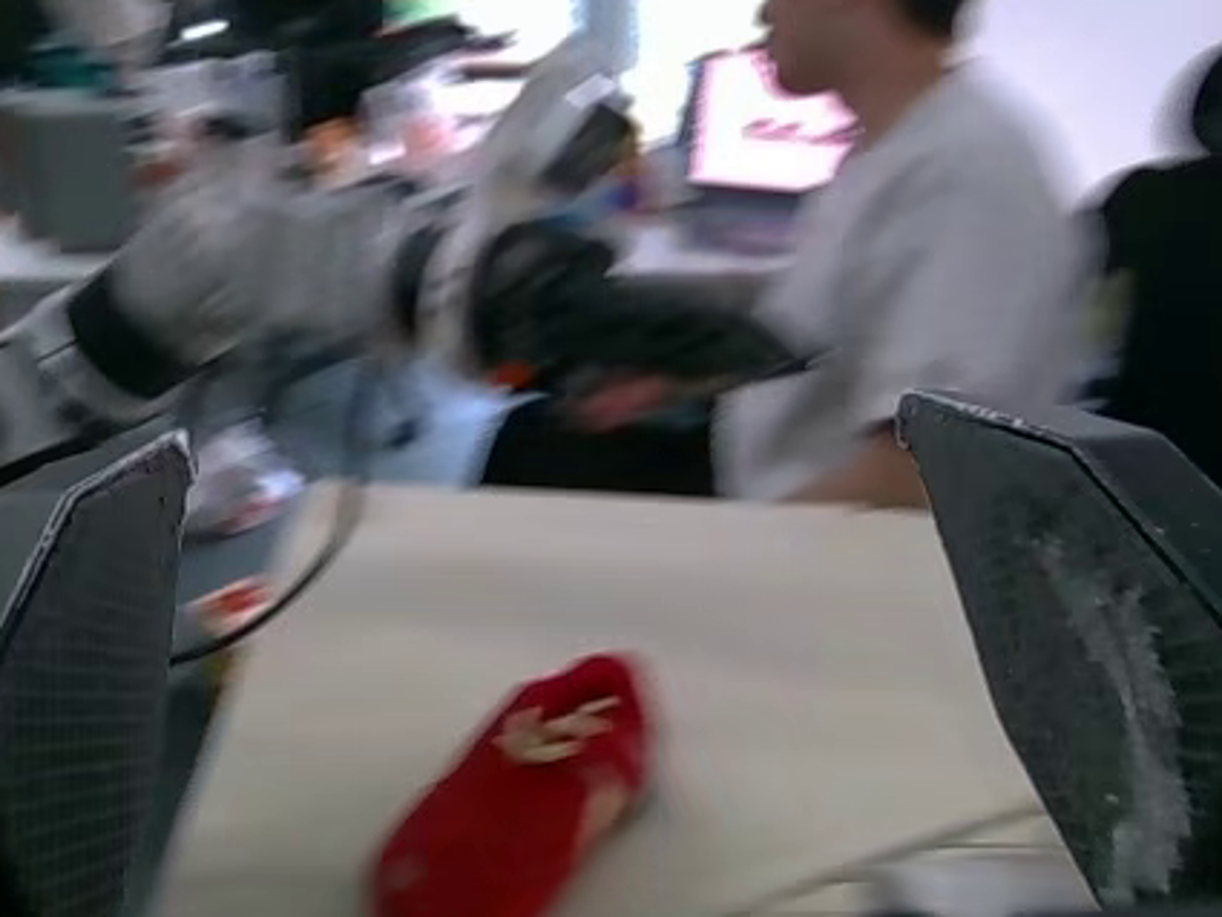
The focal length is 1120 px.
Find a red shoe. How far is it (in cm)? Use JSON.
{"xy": [495, 837], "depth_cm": 42.6}
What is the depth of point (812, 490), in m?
0.905
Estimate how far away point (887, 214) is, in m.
0.876
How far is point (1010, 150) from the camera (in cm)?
85.7
